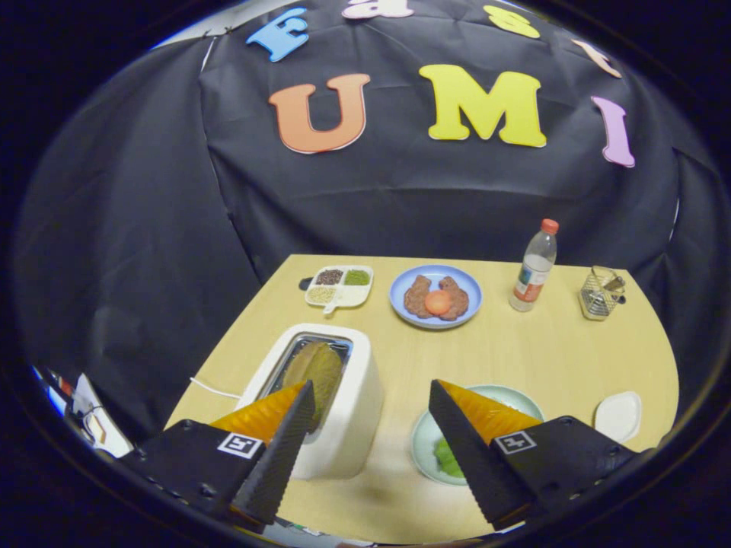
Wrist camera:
the white toaster at column 346, row 430 observed depth	0.177 meters.
farther from camera (the pale green plate at column 516, row 397 vs the blue plate at column 400, row 294)	The blue plate.
the red cap at column 550, row 227 depth value	0.349 meters.
camera-to-pixel column 301, row 185 distance	0.720 meters.
viewer distance to pixel column 533, row 159	0.524 meters.
depth at pixel column 237, row 240	0.840 meters.
viewer distance to pixel column 375, row 318	0.528 meters.
nearest to cam (pixel column 569, row 200|pixel column 526, row 295)	Pixel column 526, row 295.
